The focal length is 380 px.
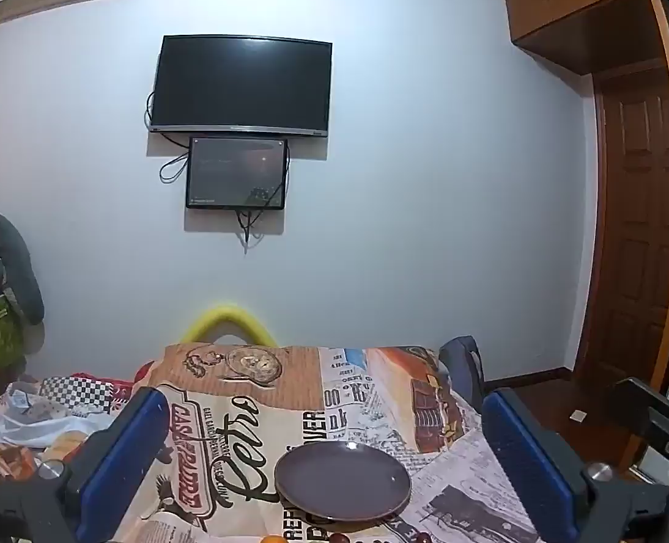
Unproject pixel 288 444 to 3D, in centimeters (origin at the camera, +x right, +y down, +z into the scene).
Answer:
(-7.7, 29.4, 59.0)

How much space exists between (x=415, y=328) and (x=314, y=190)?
0.820m

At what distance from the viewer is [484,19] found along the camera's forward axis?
164.9 centimetres

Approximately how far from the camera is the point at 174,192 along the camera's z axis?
1.433 meters

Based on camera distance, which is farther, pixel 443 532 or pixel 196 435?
pixel 196 435

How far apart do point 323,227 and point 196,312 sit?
656 mm

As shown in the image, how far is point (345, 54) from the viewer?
59.66 inches

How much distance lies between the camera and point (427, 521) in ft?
1.341

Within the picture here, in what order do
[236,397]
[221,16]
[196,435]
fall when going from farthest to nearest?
[221,16], [236,397], [196,435]

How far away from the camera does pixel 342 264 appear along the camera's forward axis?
5.443 feet

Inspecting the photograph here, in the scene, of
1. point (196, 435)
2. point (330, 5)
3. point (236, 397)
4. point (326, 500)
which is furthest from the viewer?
point (330, 5)

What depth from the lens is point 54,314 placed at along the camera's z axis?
1.345 meters

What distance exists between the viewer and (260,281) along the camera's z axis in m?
1.581

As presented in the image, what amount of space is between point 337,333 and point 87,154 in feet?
4.559

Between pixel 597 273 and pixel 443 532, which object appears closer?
pixel 443 532

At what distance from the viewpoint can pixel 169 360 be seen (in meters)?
0.778

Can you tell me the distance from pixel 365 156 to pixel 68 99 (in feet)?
4.549

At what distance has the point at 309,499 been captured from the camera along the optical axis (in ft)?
1.438

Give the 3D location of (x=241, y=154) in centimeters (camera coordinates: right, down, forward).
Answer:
(-36.5, -46.3, 140.6)

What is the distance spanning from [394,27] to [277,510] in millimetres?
1921

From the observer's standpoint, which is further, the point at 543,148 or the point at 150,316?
the point at 543,148

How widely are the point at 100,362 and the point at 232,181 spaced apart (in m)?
1.008

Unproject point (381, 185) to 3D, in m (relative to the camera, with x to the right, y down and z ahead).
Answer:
(0.210, -0.384, 1.651)
